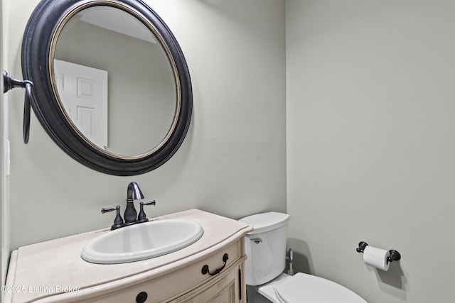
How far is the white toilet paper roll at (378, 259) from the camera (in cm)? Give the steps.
Edges: (362, 255), (390, 262)
Actual size ≈ 16.6 cm
Apparent size = √((390 - 362)² + (262 - 255)²) = 29 px
Focal length ≈ 250 px
Depth = focal length × actual size / apparent size = 250 × 16.6 / 29 = 143.1 cm
